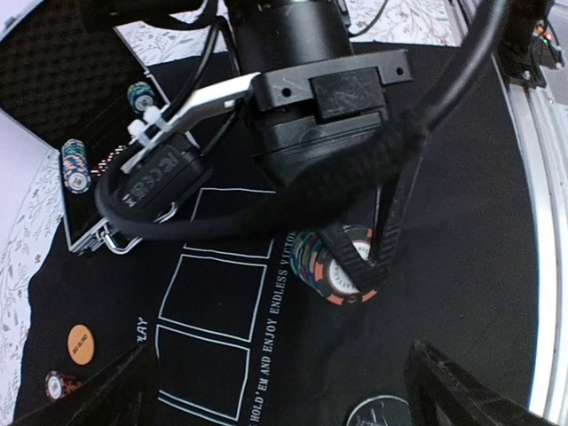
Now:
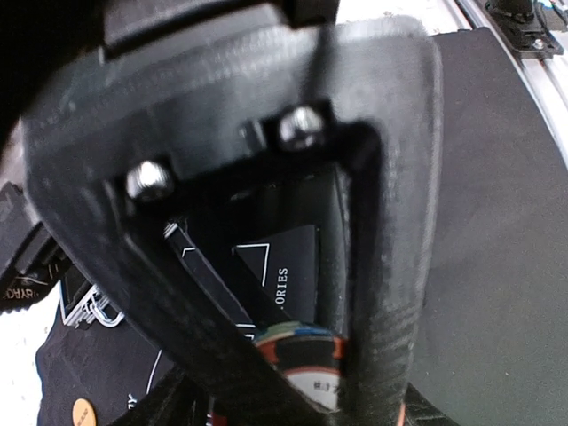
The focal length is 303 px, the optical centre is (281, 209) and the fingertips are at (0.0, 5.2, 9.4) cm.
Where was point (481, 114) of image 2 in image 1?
[469, 121]
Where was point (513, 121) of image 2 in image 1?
[492, 132]
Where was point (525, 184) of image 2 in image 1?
[491, 181]
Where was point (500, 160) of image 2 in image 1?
[477, 159]
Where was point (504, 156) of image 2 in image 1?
[480, 157]
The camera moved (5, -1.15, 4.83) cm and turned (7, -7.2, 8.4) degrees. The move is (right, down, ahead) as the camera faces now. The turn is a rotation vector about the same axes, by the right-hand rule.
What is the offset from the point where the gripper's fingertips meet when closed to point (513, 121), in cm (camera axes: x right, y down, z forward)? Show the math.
In image 1: (492, 132)
Lens distortion: too large to triangulate
Depth by eye ≈ 20.2 cm
Right of the camera ≈ 20.1 cm
Down from the camera ≈ -7.7 cm
Offset = (right, down, depth) − fingertips = (20.1, -7.7, 20.2) − (0.0, 5.2, 9.4) = (20.1, -12.9, 10.8) cm
Between the fingers? no
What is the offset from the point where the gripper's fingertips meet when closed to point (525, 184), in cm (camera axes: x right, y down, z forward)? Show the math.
In image 1: (491, 181)
Lens distortion: too large to triangulate
Depth by eye ≈ 17.7 cm
Right of the camera ≈ 18.4 cm
Down from the camera ≈ -1.9 cm
Offset = (right, down, depth) − fingertips = (18.4, -1.9, 17.7) − (0.0, 5.2, 9.4) = (18.4, -7.1, 8.3) cm
Between the fingers? no
